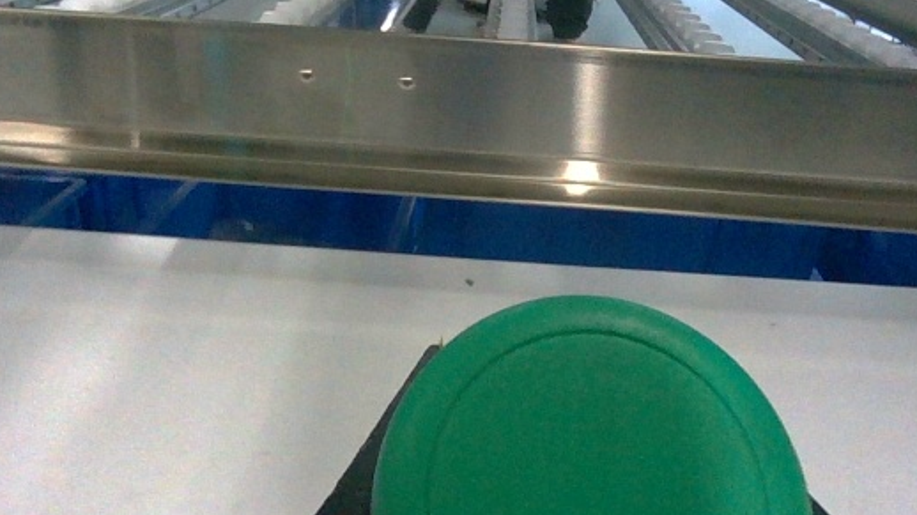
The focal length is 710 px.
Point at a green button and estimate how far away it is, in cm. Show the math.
Position in the image: (593, 473)
Edges: (377, 458), (797, 458)
Apparent span = 797 - 377 = 420 px
True span ≈ 4.0 cm
Depth = focal length * true span / apparent span = 710 * 4.0 / 420 = 6.8 cm
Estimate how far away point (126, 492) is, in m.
0.34
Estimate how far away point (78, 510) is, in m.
0.33
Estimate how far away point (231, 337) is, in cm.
42.6
